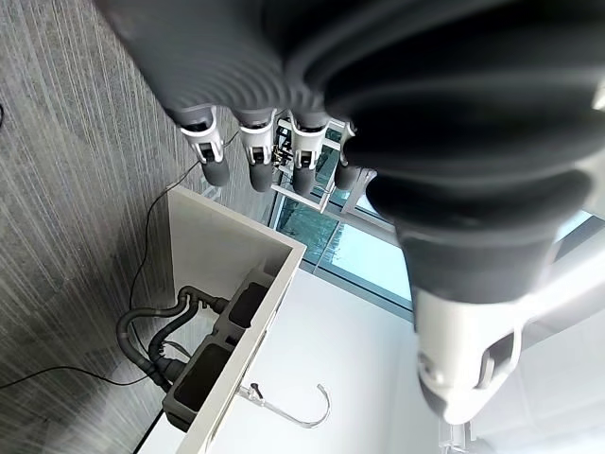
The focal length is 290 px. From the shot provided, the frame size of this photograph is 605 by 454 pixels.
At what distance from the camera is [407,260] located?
0.07 metres

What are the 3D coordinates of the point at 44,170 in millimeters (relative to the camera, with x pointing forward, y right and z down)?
(660, -595, -166)

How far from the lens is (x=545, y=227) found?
0.05 metres

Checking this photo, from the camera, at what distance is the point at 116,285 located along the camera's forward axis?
1099 millimetres

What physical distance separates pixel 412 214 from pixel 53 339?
1.20 meters

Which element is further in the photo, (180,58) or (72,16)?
(72,16)

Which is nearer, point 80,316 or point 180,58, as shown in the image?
point 180,58

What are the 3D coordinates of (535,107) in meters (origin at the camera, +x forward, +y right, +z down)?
(0.045, 0.034, -0.021)

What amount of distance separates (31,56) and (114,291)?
2.626 feet

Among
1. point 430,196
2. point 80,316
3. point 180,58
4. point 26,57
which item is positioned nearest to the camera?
point 430,196

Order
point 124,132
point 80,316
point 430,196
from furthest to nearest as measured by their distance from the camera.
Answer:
point 80,316 → point 124,132 → point 430,196

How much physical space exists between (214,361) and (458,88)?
3.414ft

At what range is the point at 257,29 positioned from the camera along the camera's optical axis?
0.219 feet

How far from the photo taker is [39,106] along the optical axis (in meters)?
0.59

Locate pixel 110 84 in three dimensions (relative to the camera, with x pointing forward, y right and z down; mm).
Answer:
(724, -490, -394)

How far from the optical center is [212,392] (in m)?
0.79

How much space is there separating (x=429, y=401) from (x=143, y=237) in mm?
1258

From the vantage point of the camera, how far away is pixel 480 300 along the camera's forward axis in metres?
0.06

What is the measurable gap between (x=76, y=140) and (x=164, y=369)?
73.8 centimetres

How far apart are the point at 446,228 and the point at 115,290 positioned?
4.281 feet

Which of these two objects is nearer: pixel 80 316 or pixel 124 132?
pixel 124 132

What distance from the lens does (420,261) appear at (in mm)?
62

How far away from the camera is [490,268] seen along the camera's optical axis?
0.06 meters
